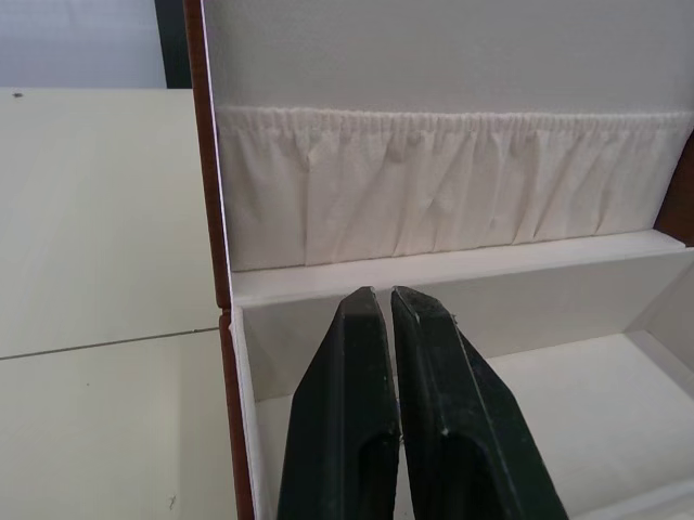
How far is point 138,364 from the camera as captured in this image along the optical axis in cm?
19.0

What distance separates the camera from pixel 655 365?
205mm

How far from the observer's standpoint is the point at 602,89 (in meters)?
0.177

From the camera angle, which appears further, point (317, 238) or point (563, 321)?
point (563, 321)

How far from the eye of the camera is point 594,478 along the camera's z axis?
0.509 feet

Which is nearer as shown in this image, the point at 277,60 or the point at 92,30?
the point at 277,60

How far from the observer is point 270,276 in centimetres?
16.2

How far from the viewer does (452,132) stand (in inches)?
6.44

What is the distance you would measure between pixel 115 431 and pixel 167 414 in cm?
1.9

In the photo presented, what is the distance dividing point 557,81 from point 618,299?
10.7 cm

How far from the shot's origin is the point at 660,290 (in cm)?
20.8

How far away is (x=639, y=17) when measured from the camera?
0.550ft

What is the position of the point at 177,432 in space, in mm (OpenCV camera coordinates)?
(-66, 68, 166)

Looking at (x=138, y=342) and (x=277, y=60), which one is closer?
(x=277, y=60)

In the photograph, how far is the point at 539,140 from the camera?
0.175 meters

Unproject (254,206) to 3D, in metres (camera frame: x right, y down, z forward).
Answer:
(-0.033, -0.019, 0.154)

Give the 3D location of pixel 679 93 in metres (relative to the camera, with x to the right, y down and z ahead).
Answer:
(0.150, -0.075, 0.189)

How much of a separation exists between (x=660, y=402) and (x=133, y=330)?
245 mm

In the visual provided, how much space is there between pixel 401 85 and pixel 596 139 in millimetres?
95

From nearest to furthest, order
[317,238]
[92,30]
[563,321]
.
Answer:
[317,238]
[563,321]
[92,30]

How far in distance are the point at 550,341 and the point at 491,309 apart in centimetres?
4.9

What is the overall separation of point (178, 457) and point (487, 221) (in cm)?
15.6

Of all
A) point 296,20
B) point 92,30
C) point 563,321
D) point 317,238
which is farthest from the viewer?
point 92,30
